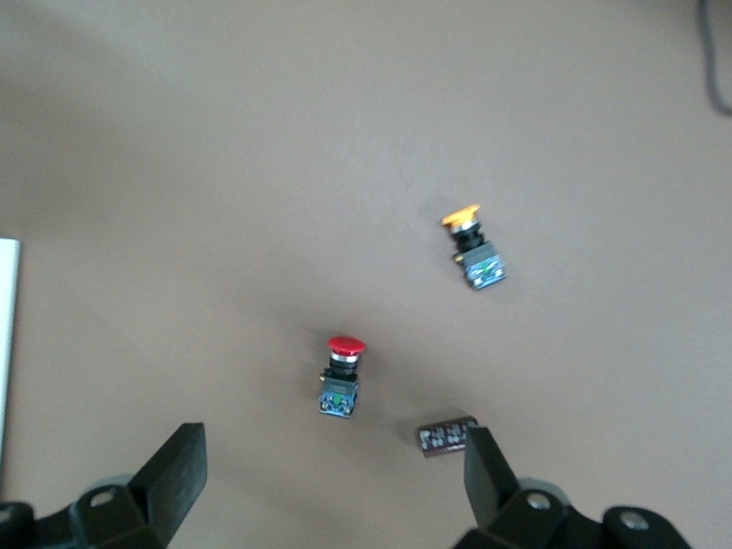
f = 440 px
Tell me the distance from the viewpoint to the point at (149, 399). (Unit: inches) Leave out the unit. 19.6
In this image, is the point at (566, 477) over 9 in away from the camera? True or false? True.
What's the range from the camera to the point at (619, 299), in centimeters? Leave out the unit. 45.2
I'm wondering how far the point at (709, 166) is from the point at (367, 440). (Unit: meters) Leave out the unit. 0.450
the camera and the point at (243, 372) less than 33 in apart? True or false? True.
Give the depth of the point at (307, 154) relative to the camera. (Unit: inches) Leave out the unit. 18.6
